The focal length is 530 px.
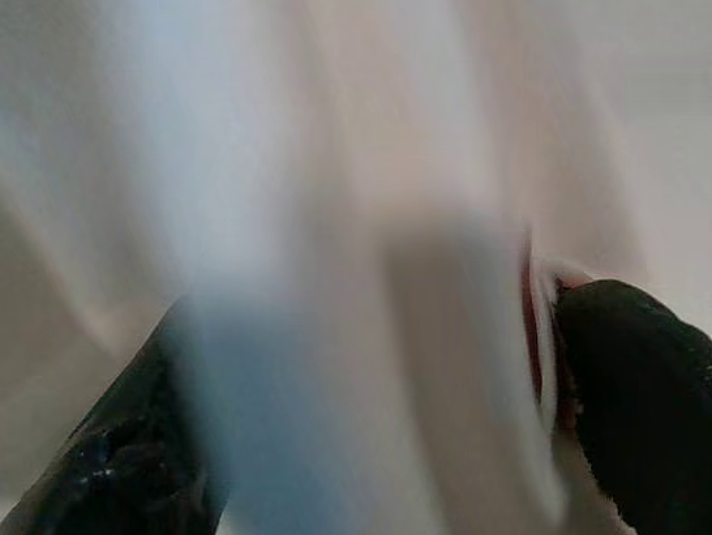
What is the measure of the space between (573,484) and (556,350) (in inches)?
0.95

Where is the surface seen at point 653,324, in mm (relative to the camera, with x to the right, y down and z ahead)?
(41, 8, 70)

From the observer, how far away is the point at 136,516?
2.41 inches

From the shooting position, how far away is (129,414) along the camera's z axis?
0.064 meters

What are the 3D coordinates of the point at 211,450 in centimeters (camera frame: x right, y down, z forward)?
(-2.0, 2.5, 7.2)

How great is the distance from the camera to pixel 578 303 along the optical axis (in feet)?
0.253

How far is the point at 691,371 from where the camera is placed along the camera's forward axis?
6.4cm

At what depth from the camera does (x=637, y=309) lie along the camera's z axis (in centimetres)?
7.2

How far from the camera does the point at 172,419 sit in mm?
68

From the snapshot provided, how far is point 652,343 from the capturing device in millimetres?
68

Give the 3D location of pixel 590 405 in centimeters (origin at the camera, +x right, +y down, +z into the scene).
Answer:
(3.8, 2.2, 8.3)

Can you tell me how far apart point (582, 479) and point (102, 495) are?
7.0cm

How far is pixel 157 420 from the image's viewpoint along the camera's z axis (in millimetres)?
66

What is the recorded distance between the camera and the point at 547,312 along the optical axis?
0.269 feet
